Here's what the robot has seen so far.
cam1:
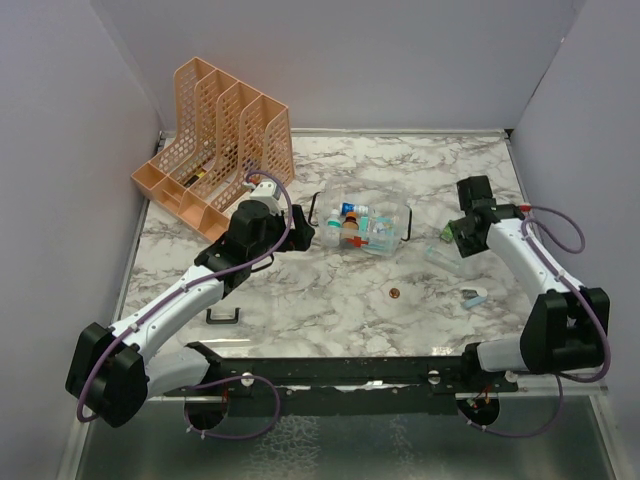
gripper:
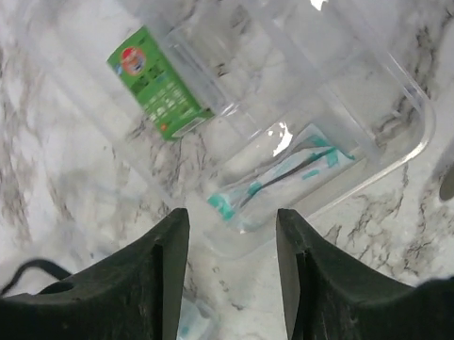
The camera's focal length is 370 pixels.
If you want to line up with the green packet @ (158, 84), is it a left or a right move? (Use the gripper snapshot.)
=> left
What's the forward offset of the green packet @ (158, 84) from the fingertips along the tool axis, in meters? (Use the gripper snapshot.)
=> 0.088 m
